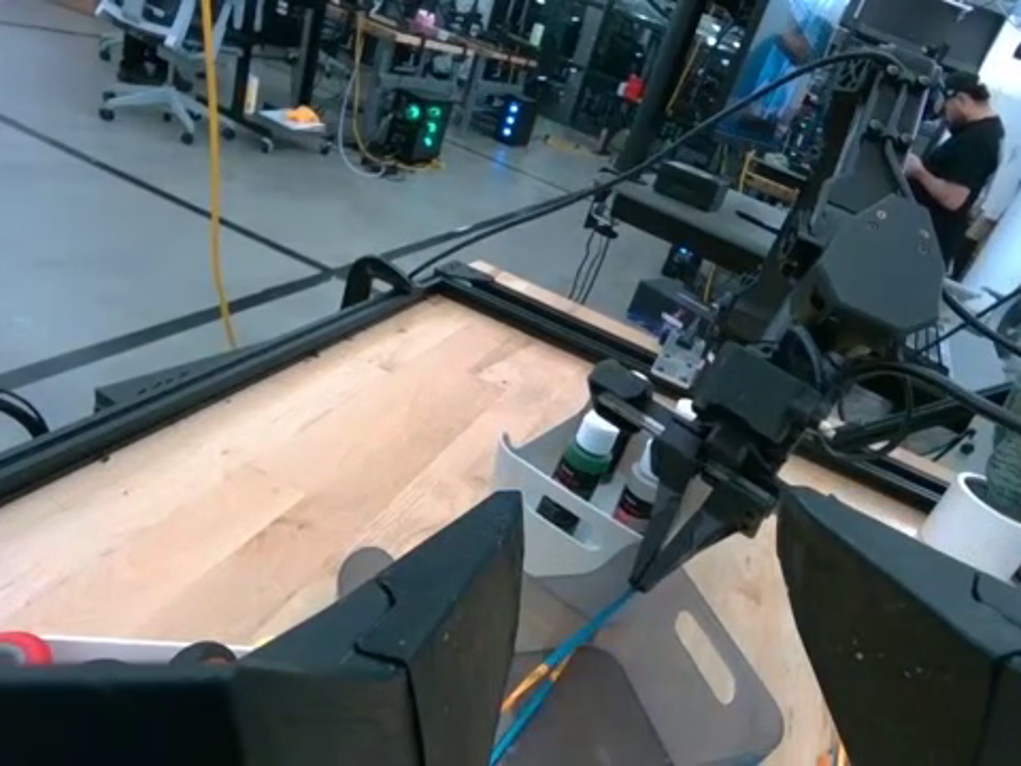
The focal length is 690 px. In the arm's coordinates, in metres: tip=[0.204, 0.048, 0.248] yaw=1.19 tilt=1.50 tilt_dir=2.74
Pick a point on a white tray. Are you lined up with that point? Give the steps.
White tray: pixel (560, 522)
Where the gripper would land if it went straight down: below the picture
Gap right in the picture ≈ 0.041 m
Gap up in the picture ≈ 0.277 m
Picture right, in the arm's axes = (cos(yaw), sin(yaw)) = (cos(1.19), sin(1.19)) = (0.372, 0.928)
Picture up, in the arm's axes = (-sin(yaw), cos(yaw)) = (-0.928, 0.372)
Move = gap right × picture right + gap up × picture up = 0.041 × (0.372, 0.928) + 0.277 × (-0.928, 0.372) = (-0.242, 0.141) m
Goal = tip + move = (0.204, 0.048) + (-0.242, 0.141) = (-0.038, 0.189) m
Length of the move = √((-0.242)² + 0.141²) = 0.280 m
Lined up (within 0.02 m)? 0.280 ≥ 0.02, so no
